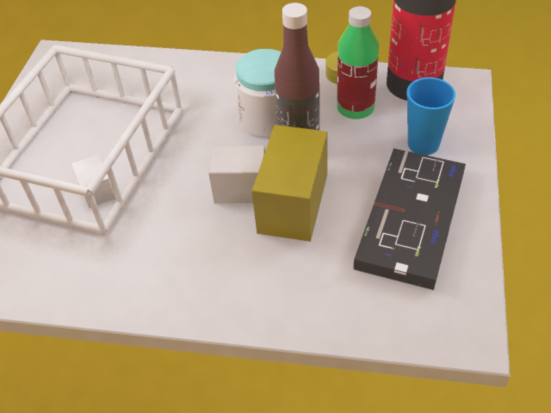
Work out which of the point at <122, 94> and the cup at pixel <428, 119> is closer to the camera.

cup at pixel <428, 119>

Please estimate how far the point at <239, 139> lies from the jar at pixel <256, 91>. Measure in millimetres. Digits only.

93

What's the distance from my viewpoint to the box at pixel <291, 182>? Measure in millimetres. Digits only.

859

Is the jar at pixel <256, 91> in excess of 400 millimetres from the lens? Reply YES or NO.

YES

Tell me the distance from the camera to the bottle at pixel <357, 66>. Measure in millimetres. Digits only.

978

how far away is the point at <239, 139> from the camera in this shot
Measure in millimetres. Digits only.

1037

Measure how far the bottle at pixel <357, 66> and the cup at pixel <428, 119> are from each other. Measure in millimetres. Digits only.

128

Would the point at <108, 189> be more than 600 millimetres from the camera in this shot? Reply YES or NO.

YES

